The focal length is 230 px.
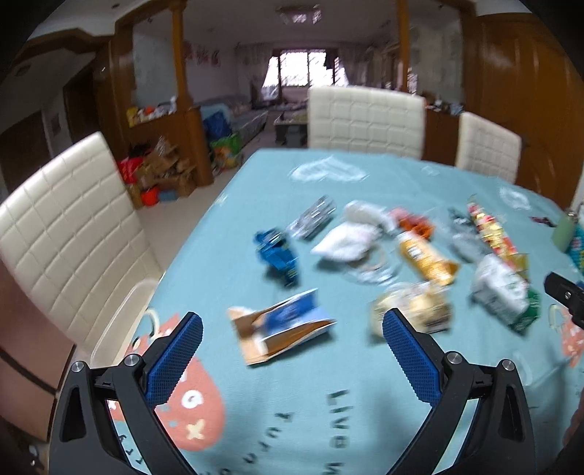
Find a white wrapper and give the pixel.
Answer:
[346,237]

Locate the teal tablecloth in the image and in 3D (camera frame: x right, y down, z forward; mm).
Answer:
(365, 420), at (57, 134, 129)

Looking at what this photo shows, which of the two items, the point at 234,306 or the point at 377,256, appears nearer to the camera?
the point at 234,306

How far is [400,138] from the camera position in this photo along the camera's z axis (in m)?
0.619

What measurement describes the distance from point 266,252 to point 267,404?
0.143m

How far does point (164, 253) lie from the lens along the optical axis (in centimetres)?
144.8

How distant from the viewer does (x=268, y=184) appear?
16.87 inches

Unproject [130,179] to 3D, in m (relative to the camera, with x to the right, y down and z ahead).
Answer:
(-1.667, -0.708, 1.792)

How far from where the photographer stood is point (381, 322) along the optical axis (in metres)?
0.174

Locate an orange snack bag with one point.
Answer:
(425, 258)

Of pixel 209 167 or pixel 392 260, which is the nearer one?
pixel 392 260

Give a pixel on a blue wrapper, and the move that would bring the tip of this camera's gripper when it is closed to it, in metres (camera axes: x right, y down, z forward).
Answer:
[277, 256], offset (-0.015, -0.027, 0.096)

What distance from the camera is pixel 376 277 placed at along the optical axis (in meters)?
0.241

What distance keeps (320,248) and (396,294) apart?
0.316 ft

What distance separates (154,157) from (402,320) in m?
2.346

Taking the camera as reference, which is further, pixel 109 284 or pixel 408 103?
pixel 408 103

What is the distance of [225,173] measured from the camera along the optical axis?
243.4cm

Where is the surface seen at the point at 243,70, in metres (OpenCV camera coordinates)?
(-1.233, -4.461, 4.237)

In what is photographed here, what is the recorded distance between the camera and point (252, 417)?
13.7 cm

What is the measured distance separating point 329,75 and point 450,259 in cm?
595.6

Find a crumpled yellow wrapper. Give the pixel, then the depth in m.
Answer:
(412, 311), 0.167 m

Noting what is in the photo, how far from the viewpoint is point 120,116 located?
1.553m
